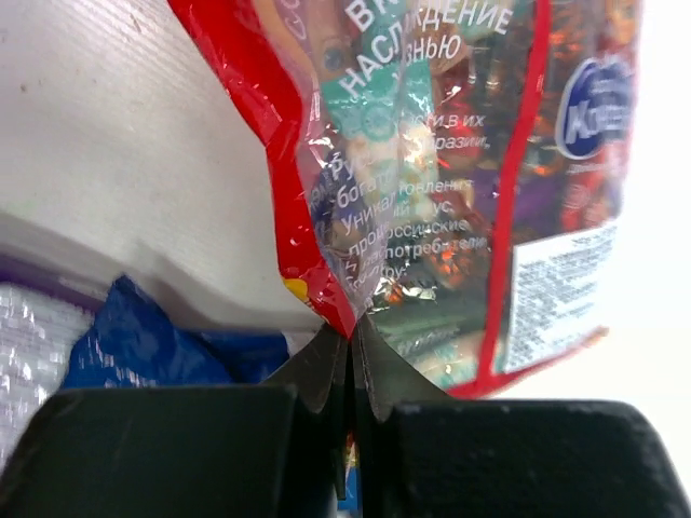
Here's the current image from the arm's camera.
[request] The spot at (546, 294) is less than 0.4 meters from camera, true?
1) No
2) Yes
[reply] 2)
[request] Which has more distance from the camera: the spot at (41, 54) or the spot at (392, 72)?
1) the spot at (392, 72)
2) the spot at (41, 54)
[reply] 2)
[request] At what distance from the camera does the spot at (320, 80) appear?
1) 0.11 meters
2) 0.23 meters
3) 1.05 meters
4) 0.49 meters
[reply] 1)
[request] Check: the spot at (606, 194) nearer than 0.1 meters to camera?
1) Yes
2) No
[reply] 2)
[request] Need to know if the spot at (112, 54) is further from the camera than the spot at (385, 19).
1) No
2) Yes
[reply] 2)
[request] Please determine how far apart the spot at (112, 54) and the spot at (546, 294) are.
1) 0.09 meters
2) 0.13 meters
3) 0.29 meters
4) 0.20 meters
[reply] 4)
